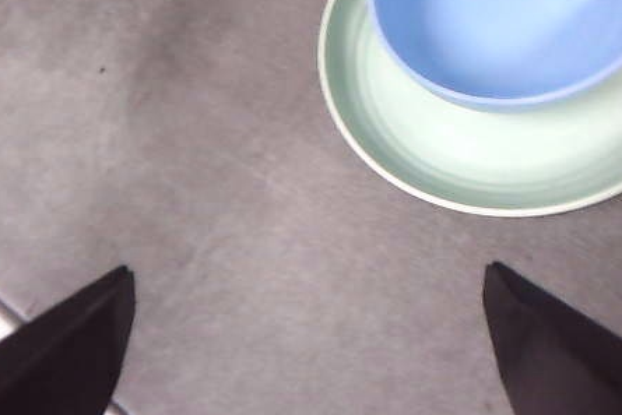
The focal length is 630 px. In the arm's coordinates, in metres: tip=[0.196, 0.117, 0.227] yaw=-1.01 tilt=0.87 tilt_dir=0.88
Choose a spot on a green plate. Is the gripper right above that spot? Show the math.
Green plate: at (566, 155)
Where the gripper would land: (458, 371)
Error right in the picture ~ 0.064 m
Error up in the picture ~ 0.099 m
Picture right, in the arm's axes = (cos(yaw), sin(yaw)) = (cos(-1.01), sin(-1.01)) = (0.532, -0.847)
Picture up, in the arm's axes = (-sin(yaw), cos(yaw)) = (0.847, 0.532)
Move = error right * picture right + error up * picture up = 0.064 * (0.532, -0.847) + 0.099 * (0.847, 0.532) = (0.118, -0.002) m
Goal = tip + move = (0.196, 0.117) + (0.118, -0.002) = (0.314, 0.115) m
Length of the move = sqrt(0.118**2 + (-0.002)**2) = 0.118 m
Lined up (within 0.02 m)? 0.118 >= 0.02, so no
